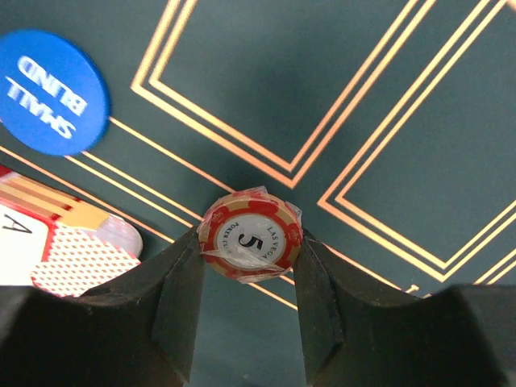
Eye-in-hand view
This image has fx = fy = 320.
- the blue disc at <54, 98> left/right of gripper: left
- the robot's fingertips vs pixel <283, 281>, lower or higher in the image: higher
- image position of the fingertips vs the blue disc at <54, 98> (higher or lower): lower
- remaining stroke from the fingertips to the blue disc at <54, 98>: 2.7 cm
